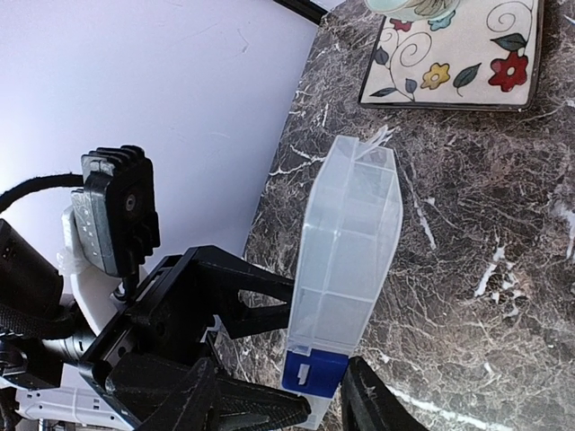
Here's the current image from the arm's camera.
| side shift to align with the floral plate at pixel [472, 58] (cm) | right: 16.7 |
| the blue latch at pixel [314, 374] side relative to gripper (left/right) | right |
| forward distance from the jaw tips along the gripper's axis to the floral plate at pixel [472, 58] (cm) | 18.6 |
